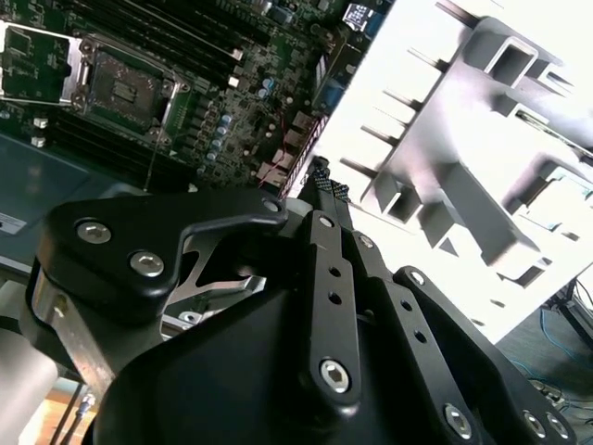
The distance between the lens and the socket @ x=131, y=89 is 33 cm.
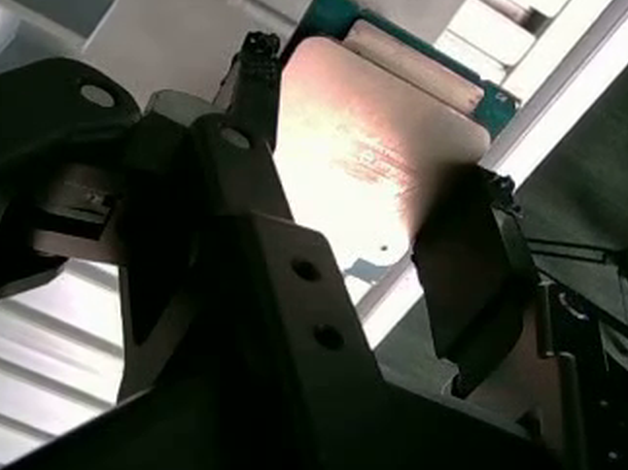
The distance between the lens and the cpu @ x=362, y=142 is 14 cm.
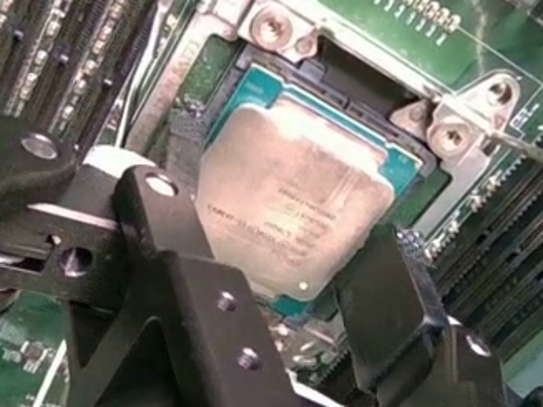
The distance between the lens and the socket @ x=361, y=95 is 15 cm.
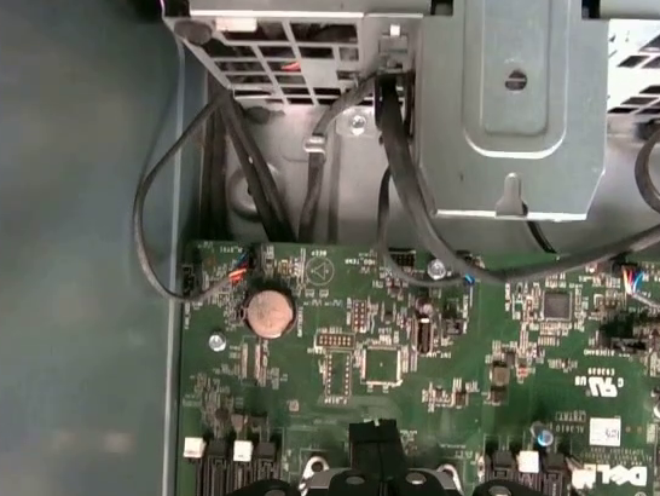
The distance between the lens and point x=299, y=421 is 21 cm.
